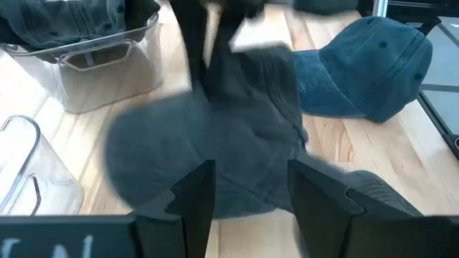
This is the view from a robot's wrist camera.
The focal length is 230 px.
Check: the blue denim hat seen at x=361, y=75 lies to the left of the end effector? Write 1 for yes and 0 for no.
0
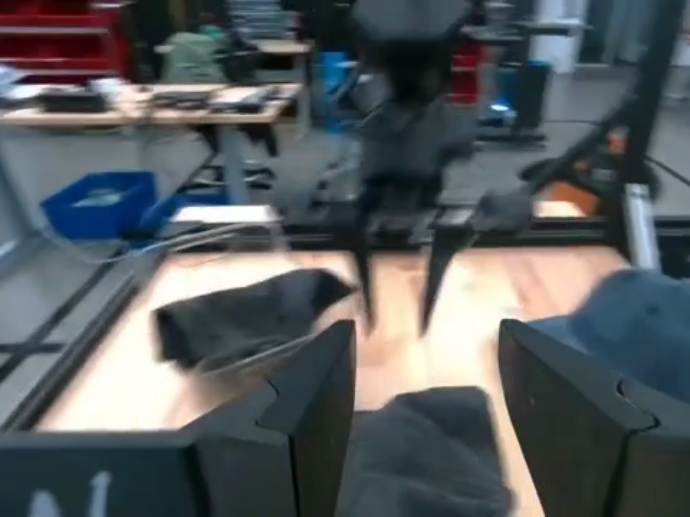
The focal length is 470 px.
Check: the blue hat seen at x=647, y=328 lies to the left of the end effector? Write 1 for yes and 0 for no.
0
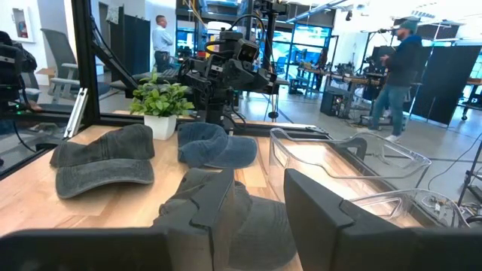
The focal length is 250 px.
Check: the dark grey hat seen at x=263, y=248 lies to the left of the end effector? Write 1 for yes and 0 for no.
0
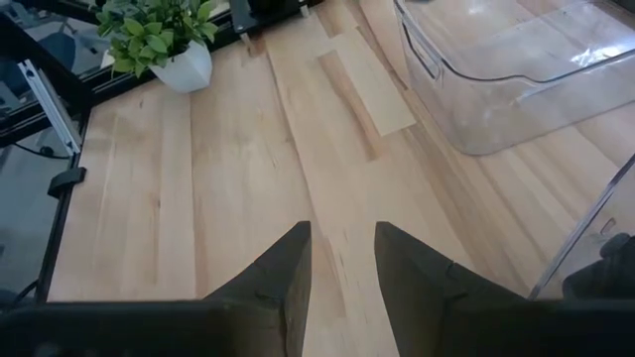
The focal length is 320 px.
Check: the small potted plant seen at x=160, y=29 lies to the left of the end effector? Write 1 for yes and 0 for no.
1
